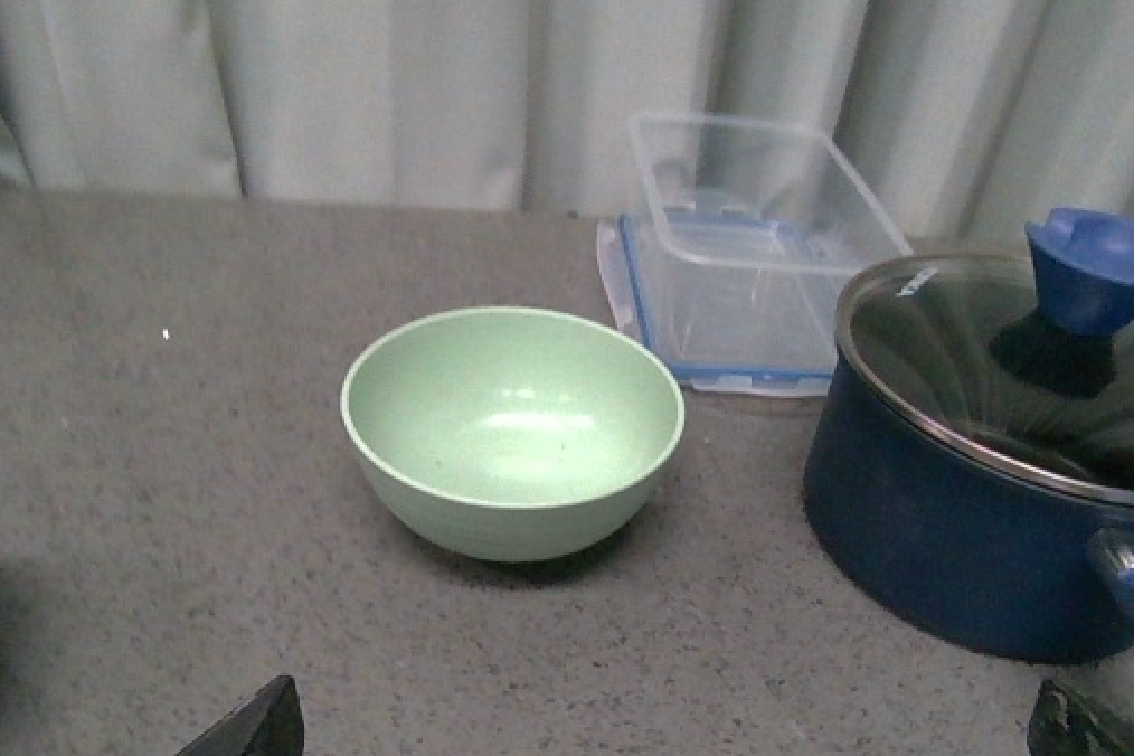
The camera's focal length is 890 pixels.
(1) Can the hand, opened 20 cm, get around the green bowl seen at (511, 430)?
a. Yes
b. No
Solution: a
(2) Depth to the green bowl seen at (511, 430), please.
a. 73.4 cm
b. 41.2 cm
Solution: b
